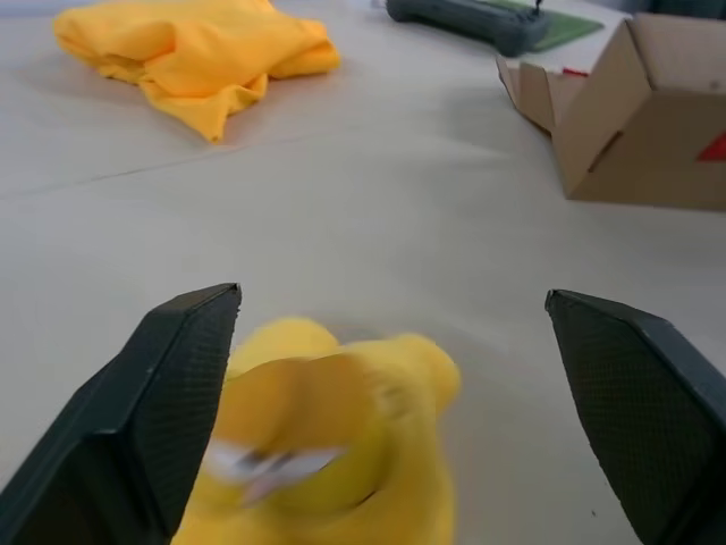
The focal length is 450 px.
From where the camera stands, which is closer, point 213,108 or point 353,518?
point 353,518

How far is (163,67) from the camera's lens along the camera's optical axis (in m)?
0.324

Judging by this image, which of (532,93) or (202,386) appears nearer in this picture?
(202,386)

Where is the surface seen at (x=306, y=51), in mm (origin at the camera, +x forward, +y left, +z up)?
(390, 48, 194)

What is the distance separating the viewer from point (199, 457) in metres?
0.077

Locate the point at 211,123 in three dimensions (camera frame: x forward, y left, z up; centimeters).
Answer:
(30.5, 10.3, 10.3)

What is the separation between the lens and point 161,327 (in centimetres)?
7.0

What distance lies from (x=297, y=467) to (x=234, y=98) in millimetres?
289

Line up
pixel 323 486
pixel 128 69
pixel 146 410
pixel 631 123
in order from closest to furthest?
pixel 146 410 → pixel 323 486 → pixel 631 123 → pixel 128 69

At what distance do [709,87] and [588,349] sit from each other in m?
0.237

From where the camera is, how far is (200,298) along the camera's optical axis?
3.38 inches

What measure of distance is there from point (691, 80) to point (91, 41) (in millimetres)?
411

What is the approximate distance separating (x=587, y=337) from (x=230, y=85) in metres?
0.323

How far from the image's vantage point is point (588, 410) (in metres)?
0.086

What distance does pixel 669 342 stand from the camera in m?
0.068

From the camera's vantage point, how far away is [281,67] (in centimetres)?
38.5

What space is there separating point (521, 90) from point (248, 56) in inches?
9.08

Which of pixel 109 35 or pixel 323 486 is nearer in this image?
pixel 323 486

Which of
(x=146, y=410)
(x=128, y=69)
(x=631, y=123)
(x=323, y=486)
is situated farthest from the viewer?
(x=128, y=69)

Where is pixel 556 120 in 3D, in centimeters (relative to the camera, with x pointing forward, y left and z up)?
(34.7, -15.2, 11.9)

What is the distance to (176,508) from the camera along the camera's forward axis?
2.70 inches

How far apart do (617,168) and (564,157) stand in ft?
0.150

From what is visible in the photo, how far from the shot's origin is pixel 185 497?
7.2cm
